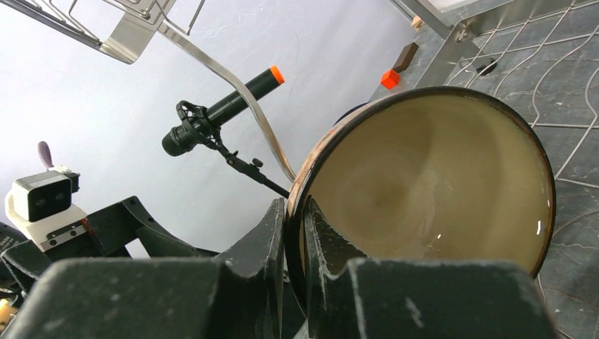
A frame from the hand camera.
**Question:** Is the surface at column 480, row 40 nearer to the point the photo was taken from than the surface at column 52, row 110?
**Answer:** Yes.

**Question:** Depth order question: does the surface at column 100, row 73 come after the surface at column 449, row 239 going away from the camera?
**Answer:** Yes.

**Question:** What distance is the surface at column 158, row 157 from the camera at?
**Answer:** About 70.3 centimetres.

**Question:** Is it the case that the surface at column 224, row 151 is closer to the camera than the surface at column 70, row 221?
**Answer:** No.

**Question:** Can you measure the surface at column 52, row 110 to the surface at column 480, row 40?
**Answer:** About 80.9 centimetres.

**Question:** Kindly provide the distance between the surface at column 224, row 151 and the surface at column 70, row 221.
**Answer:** About 26.2 centimetres.

